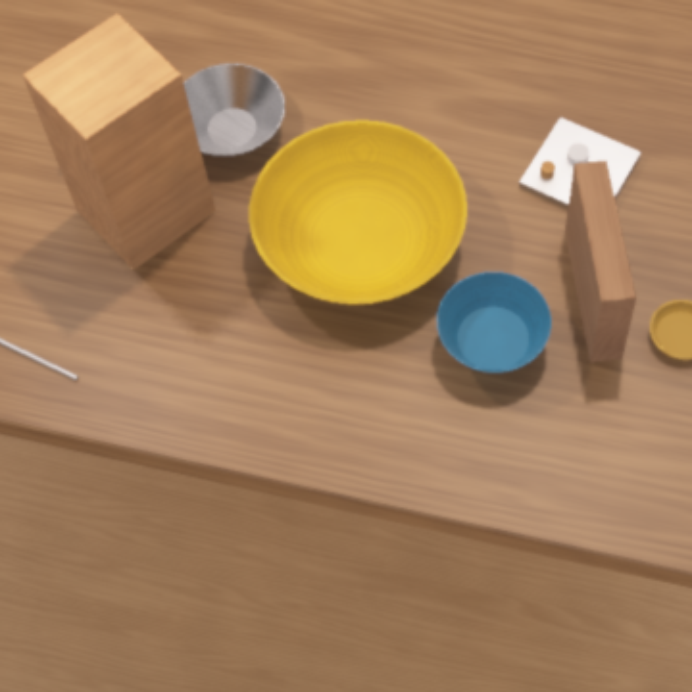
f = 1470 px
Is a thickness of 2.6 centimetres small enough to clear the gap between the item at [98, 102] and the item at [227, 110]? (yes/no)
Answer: no
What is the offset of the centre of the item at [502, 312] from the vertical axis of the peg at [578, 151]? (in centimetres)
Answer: 18.7
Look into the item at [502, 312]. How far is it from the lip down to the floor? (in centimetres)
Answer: 2.7
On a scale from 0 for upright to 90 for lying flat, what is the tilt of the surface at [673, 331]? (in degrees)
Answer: 90
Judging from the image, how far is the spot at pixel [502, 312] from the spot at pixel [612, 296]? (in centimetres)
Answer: 12.2
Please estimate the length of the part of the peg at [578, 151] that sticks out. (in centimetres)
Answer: 0.8
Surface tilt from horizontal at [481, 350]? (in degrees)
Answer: 0
